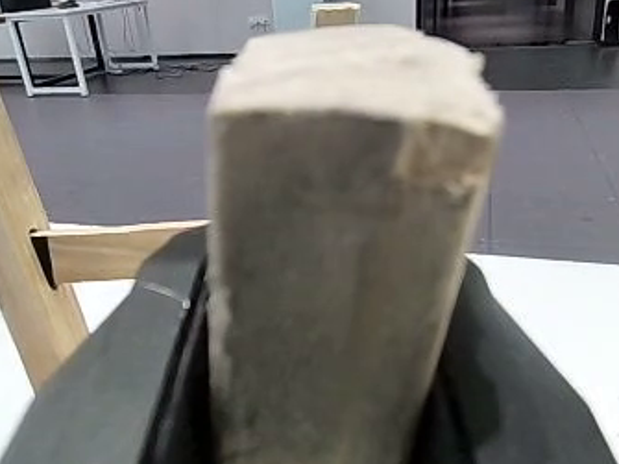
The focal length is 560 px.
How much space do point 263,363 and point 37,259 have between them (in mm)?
167

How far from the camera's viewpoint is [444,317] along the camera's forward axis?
0.205ft

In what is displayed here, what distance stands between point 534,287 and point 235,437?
373 millimetres

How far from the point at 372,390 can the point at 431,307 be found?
0.012 m

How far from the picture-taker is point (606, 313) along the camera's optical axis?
36.7 centimetres

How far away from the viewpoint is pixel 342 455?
0.224 feet

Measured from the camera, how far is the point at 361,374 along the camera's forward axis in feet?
0.207

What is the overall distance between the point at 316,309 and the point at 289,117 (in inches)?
0.82

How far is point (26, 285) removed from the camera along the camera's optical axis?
0.670ft

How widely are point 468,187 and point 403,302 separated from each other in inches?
0.56

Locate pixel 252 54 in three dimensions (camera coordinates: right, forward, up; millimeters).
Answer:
(-6, 61, 20)

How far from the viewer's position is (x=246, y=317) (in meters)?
0.061

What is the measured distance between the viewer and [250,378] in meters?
0.064

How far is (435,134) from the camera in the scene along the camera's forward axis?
0.052 meters

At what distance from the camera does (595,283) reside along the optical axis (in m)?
0.395

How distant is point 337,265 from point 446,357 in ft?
0.061

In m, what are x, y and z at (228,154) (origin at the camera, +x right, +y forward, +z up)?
(-0.008, 0.054, 0.008)

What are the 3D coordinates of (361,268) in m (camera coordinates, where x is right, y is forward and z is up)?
(0.005, 0.058, -0.004)
